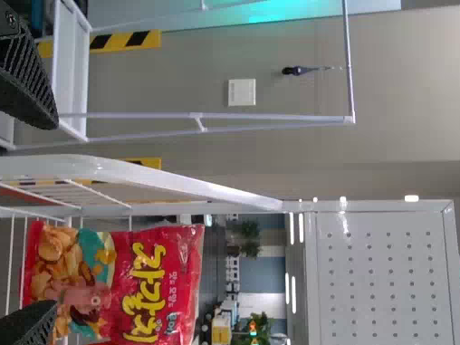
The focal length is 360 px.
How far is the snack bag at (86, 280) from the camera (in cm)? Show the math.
Actual size ~ 21.2 cm
Opposite edges: (25, 275), (196, 291)
Size in pixels = sqrt((196 - 25)**2 + (291 - 275)**2) = 172 px
Distance from the camera = focal length * actual size / size in pixels = 360 * 21.2 / 172 = 44.4 cm
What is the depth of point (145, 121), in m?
1.607
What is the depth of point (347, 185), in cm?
175.9
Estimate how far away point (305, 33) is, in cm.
154.3
